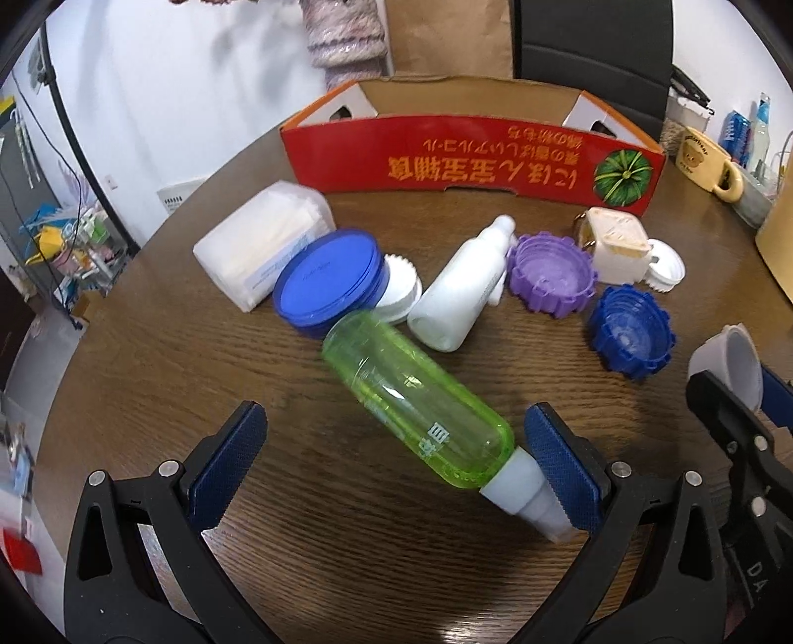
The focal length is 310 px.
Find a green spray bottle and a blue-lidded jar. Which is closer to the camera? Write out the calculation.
Green spray bottle: pixel (416, 397), depth ≈ 10.5 cm
Blue-lidded jar: pixel (329, 283), depth ≈ 15.0 cm
Comparison: 10.5 < 15.0
Closer to the camera: green spray bottle
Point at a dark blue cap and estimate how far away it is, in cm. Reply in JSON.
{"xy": [629, 332], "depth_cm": 13.2}
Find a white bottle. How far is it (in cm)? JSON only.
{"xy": [460, 292], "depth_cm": 13.6}
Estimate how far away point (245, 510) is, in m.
0.107
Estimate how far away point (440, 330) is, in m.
0.132
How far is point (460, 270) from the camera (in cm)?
14.4
